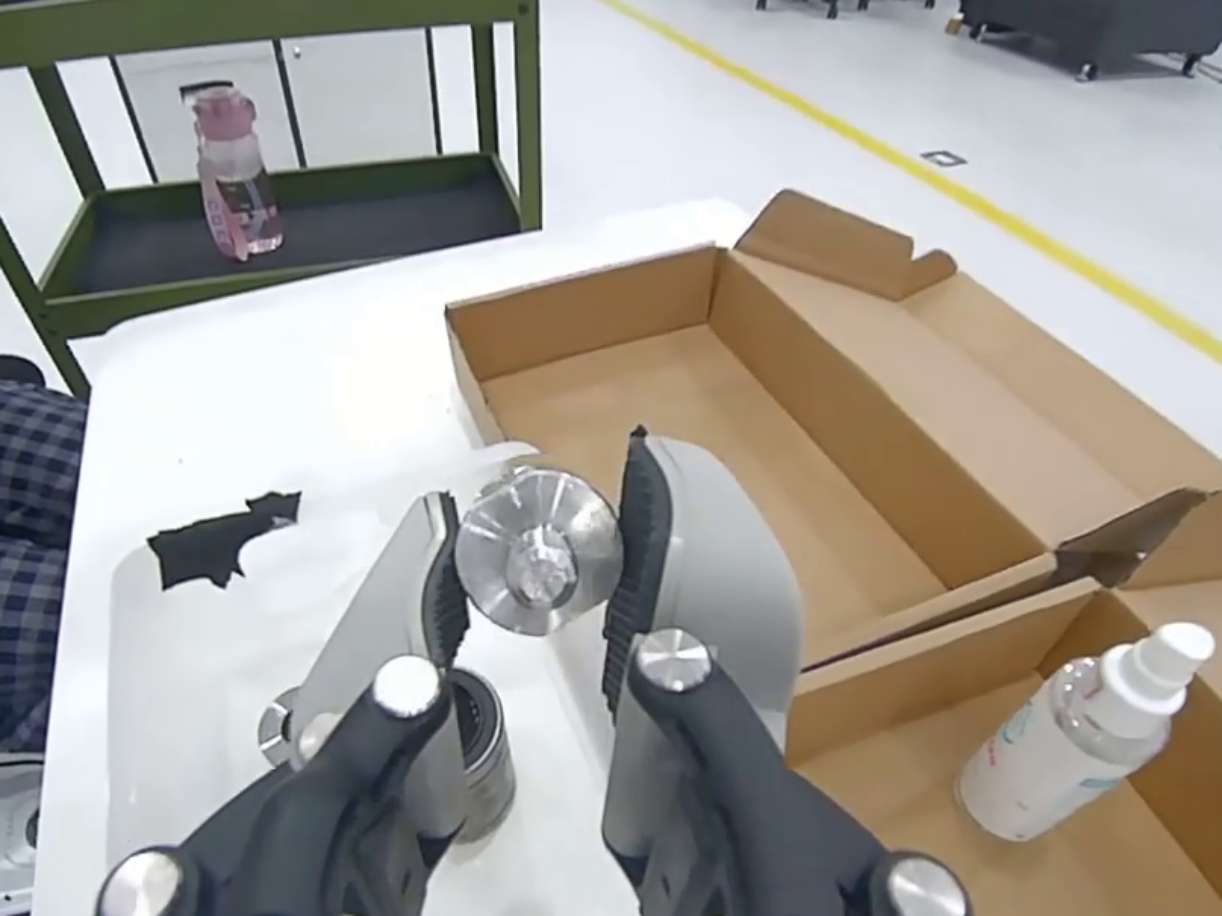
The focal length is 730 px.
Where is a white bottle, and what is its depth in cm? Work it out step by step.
Location: (1092, 724)
Edges: (1054, 674), (1125, 776)
Span in pixels = √((1125 − 1054)² + (776 − 674)²) = 124 px
Physical span ≈ 4.1 cm
Distance from the camera = focal length × physical span ÷ span in pixels = 730 × 4.1 ÷ 124 = 24.1 cm
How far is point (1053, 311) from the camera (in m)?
1.71
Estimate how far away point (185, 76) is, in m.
1.76
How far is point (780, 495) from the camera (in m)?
0.44
